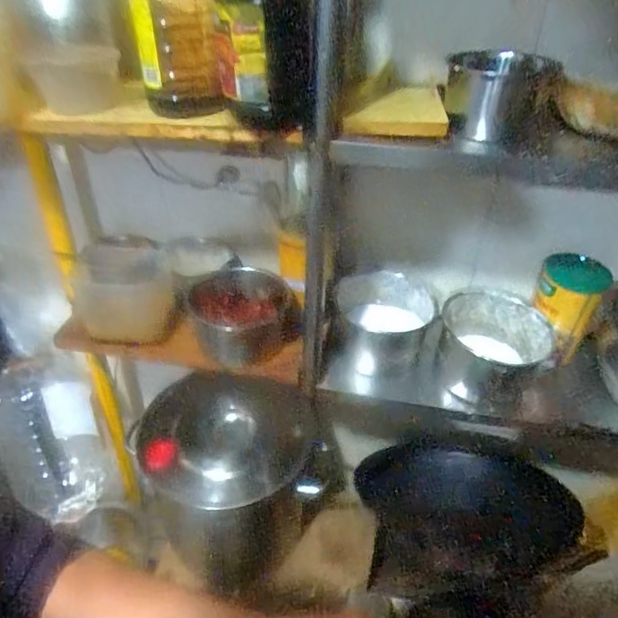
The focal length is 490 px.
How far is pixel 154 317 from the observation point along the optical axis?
0.860 metres

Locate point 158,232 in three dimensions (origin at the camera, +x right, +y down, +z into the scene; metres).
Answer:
(-0.349, -0.179, 1.138)

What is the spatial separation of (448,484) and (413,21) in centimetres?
92.1

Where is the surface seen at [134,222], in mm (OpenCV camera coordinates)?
(-400, -198, 1122)

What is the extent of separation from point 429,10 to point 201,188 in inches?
19.53

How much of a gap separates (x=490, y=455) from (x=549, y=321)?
39.3 cm

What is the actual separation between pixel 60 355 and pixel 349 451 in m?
0.732

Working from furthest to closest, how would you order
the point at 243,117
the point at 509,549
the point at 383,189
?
1. the point at 509,549
2. the point at 383,189
3. the point at 243,117

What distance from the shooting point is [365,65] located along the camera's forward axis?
896 millimetres

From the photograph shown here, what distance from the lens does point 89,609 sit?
352 millimetres

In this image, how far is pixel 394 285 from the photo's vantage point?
0.918 meters

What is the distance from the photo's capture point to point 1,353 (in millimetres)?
1167

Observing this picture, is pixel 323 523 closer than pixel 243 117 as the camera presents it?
No

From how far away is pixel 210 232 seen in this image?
1.111m

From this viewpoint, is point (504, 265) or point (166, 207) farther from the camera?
point (166, 207)

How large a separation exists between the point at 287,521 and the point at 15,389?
600mm

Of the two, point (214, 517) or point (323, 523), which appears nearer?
point (214, 517)

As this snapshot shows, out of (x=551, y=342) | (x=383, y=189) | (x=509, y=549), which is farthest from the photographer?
(x=509, y=549)

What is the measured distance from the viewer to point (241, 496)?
34.99 inches

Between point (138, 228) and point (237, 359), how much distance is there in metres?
0.467

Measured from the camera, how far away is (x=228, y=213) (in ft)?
3.373

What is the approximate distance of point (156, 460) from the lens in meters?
0.989

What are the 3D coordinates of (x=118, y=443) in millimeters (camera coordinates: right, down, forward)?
(-463, 325, 1188)
